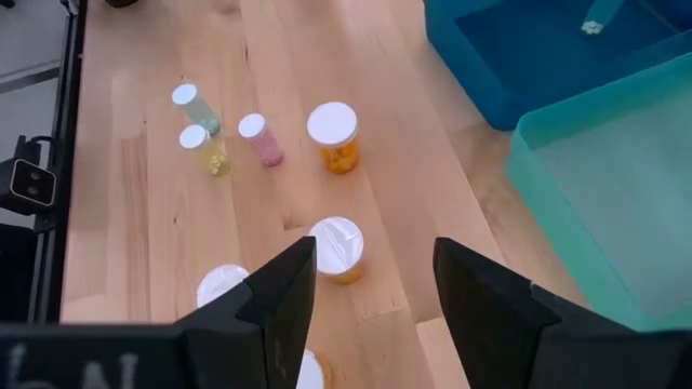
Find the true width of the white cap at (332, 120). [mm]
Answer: Something like 45 mm.
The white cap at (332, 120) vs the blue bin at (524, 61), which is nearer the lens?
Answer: The white cap is closer to the camera.
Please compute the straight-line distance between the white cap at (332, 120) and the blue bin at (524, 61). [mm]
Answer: The distance is about 244 mm.
